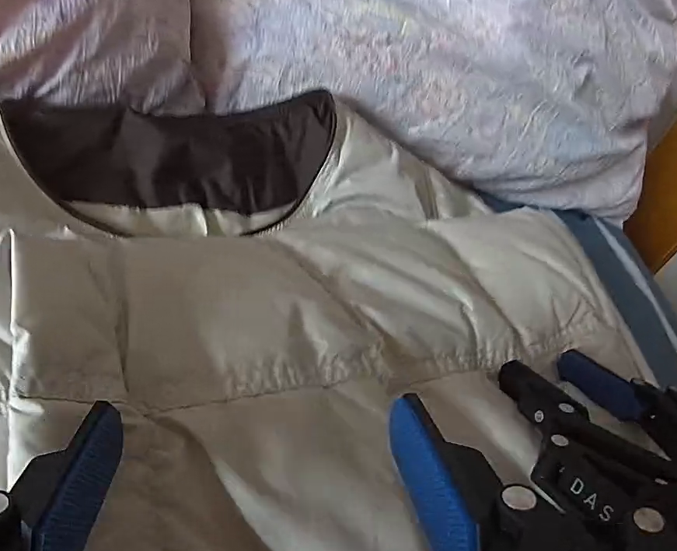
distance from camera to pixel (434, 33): 29cm
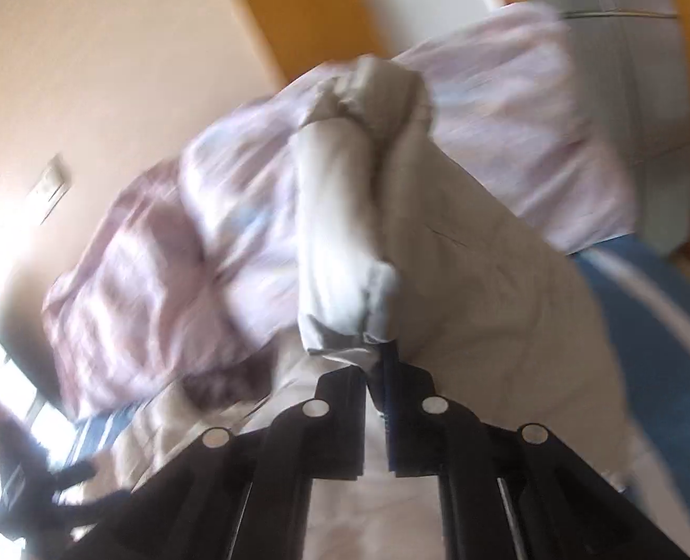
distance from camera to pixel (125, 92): 39cm
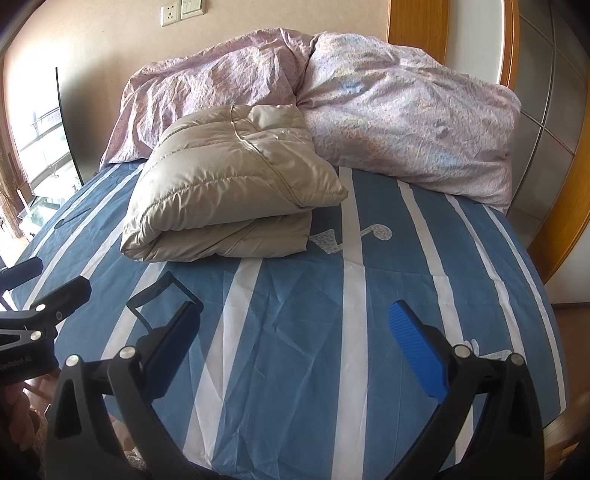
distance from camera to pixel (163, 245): 25cm
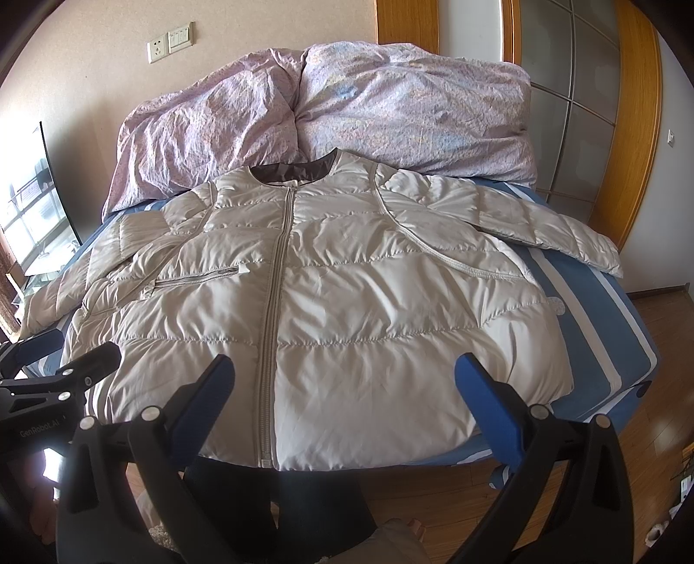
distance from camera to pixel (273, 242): 30cm
